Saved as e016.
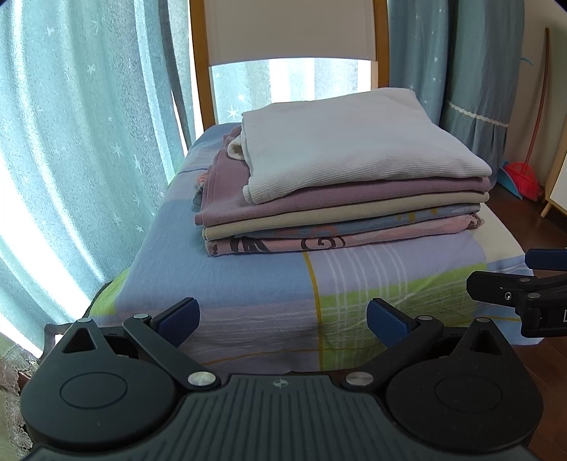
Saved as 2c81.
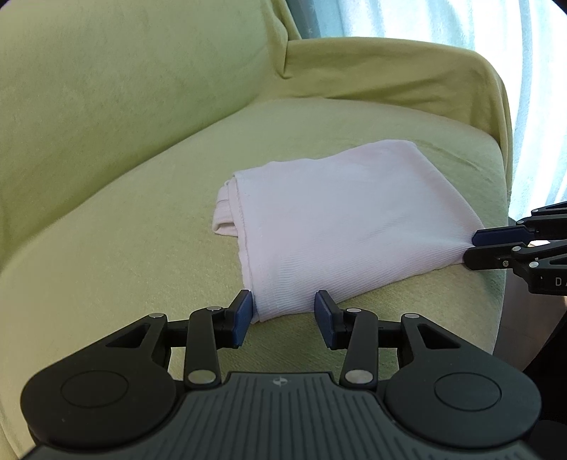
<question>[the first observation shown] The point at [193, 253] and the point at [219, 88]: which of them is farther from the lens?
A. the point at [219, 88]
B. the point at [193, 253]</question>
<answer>A.</answer>
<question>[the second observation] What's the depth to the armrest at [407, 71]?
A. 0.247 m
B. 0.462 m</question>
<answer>B.</answer>
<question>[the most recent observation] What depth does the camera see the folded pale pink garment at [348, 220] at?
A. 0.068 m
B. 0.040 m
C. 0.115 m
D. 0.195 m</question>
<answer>D.</answer>
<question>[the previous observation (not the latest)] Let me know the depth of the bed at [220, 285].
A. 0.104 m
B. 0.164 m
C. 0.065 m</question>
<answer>B.</answer>
